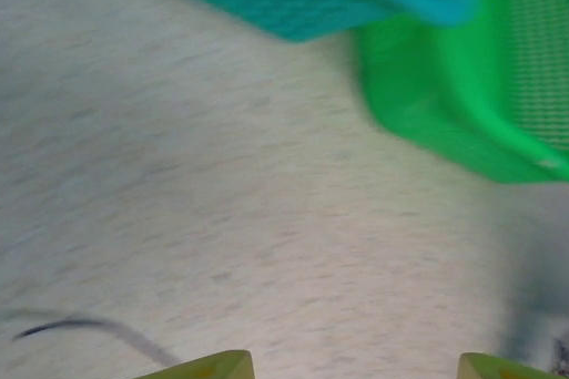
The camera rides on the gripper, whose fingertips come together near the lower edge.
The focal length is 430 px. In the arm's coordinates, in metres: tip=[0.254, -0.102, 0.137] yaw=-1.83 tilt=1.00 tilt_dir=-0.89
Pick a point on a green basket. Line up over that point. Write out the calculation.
Green basket: at (510, 93)
Going straight down, the gripper lands at: (153, 353)
Error right in the picture: about 0.318 m
Error up in the picture: about 0.250 m
Picture right, in the arm's axes = (cos(yaw), sin(yaw)) = (cos(-1.83), sin(-1.83)) = (-0.256, -0.967)
Picture up, in the arm's axes = (-sin(yaw), cos(yaw)) = (0.967, -0.256)
Move = error right * picture right + error up * picture up = 0.318 * (-0.256, -0.967) + 0.250 * (0.967, -0.256) = (0.160, -0.372) m
Target = tip + move = (0.254, -0.102) + (0.160, -0.372) = (0.414, -0.474) m
Distance to move = sqrt(0.160^2 + (-0.372)^2) = 0.405 m
Lined up already (within 0.02 m)? 0.405 >= 0.02, so no
